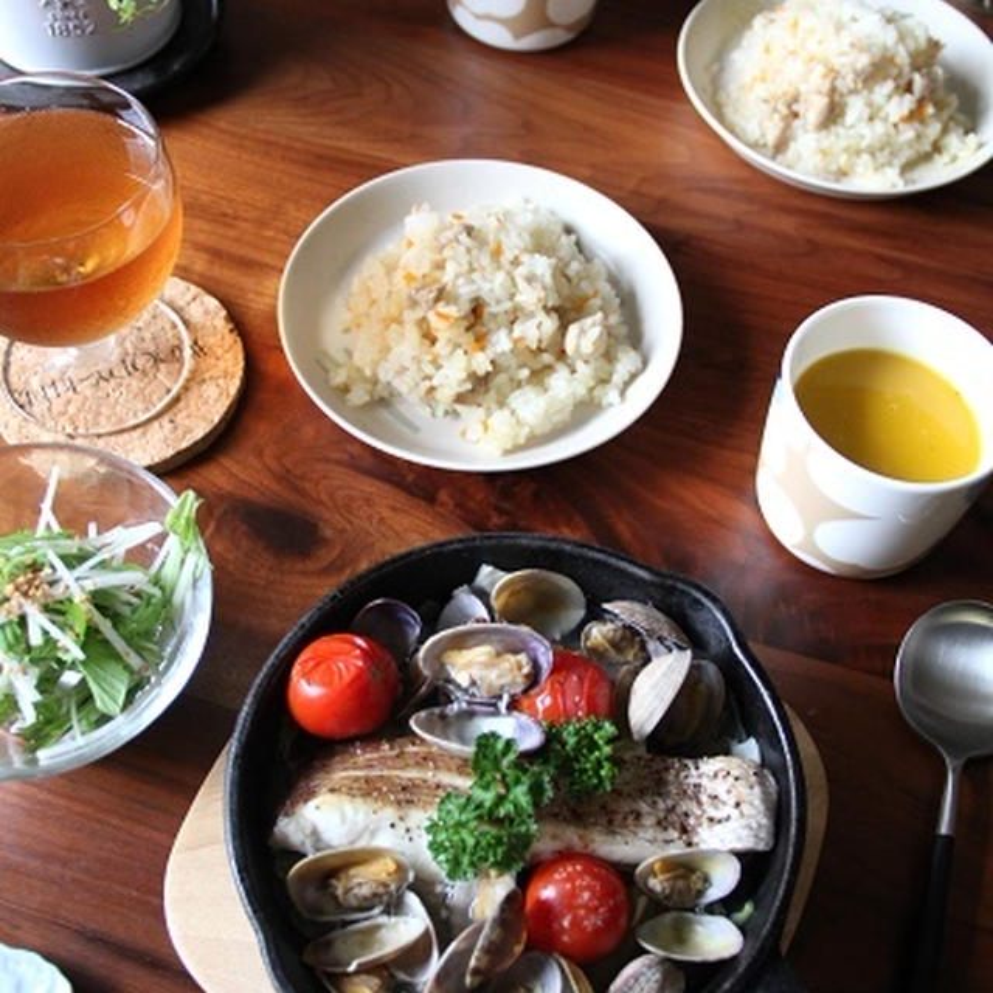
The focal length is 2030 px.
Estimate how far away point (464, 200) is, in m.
0.806
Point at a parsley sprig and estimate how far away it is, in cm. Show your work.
Location: (517, 796)
Edge pixels: (435, 860), (612, 723)
Span in pixels = sqrt((612 - 435)^2 + (860 - 723)^2) = 224 px
Real span: about 6.6 cm
Distance from the camera = focal length * real span / span in pixels = 2030 * 6.6 / 224 = 59.8 cm
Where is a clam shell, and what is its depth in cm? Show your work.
Location: (474, 725)
Edge pixels: (408, 722), (543, 731)
Span in pixels = sqrt((543 - 408)^2 + (731 - 722)^2) = 135 px
Real span: about 4.2 cm
Distance from the camera = focal length * real span / span in pixels = 2030 * 4.2 / 135 = 63.2 cm
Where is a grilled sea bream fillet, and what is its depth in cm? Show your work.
Location: (598, 824)
Edge pixels: (286, 801), (775, 810)
Span in pixels = sqrt((775 - 286)^2 + (810 - 801)^2) = 489 px
Real span: about 14.9 cm
Distance from the camera = focal length * real span / span in pixels = 2030 * 14.9 / 489 = 61.9 cm
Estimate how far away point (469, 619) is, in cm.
65.8
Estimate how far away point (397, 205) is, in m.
0.801
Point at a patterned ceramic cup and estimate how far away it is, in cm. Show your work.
Location: (852, 492)
Edge pixels: (824, 570), (917, 303)
Span in pixels = sqrt((917 - 824)^2 + (570 - 303)^2) = 283 px
Real span: about 9.8 cm
Distance from the camera = focal length * real span / span in pixels = 2030 * 9.8 / 283 = 70.3 cm
